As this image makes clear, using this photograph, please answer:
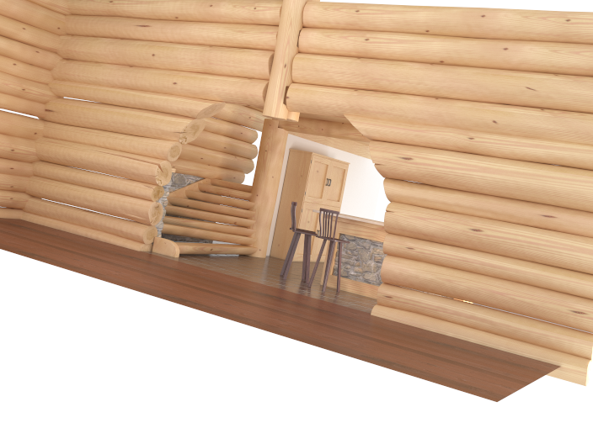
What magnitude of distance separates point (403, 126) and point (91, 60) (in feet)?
21.6

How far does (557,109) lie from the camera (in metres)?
9.71

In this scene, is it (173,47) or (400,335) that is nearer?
(400,335)

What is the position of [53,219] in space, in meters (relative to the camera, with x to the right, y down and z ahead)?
(-4.58, -0.06, 14.11)

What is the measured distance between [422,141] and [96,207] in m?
6.22

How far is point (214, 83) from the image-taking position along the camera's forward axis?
1232 centimetres

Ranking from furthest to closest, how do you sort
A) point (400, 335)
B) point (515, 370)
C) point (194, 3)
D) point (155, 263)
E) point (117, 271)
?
point (194, 3), point (155, 263), point (117, 271), point (400, 335), point (515, 370)

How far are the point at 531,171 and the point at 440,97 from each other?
68.0 inches

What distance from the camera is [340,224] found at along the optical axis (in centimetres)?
1286

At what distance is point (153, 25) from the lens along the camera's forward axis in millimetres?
13138

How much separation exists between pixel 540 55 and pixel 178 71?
616 cm

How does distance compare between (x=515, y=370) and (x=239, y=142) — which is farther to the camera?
(x=239, y=142)

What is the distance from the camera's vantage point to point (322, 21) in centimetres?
1144

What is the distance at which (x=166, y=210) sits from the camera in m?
14.8

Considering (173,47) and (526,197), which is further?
(173,47)

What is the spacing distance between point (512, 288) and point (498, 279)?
24 centimetres

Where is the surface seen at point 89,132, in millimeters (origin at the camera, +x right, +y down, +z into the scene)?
(-3849, -1670, 13856)

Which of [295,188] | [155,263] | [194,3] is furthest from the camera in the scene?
[295,188]

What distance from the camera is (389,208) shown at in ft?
34.8

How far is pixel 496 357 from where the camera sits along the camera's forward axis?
9.01m

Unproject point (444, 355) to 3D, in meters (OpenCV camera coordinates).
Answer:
(1.67, 1.51, 8.53)

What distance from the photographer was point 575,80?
9.49m

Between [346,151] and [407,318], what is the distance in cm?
893
